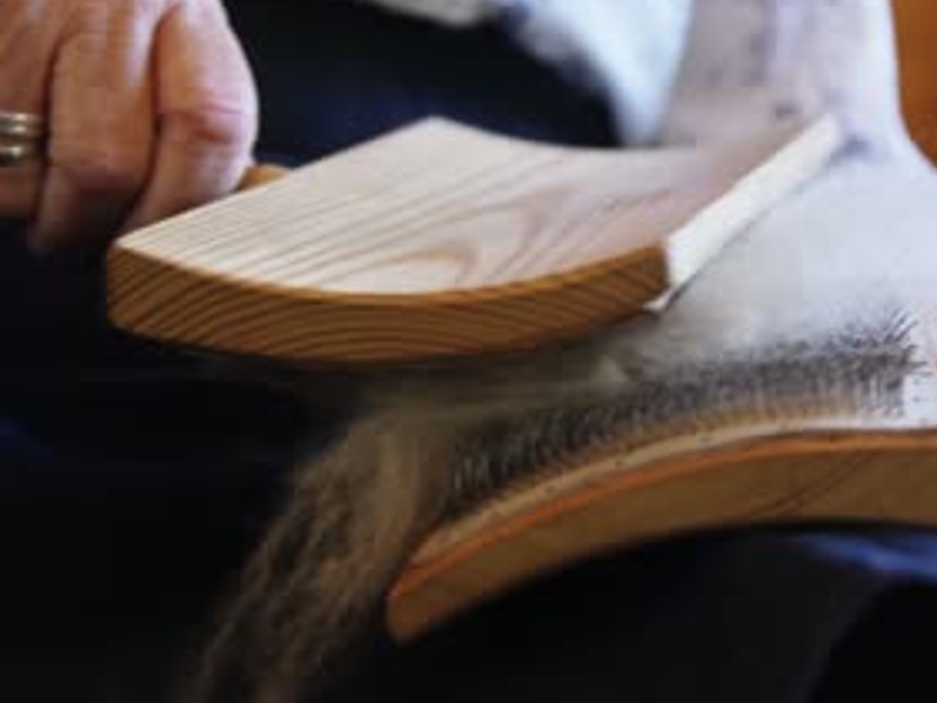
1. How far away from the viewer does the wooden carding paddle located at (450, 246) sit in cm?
Approximately 72.8 centimeters
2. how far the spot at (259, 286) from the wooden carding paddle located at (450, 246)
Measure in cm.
Approximately 6.6 centimeters
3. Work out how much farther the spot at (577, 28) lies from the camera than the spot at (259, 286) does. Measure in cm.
Approximately 31.1 centimeters
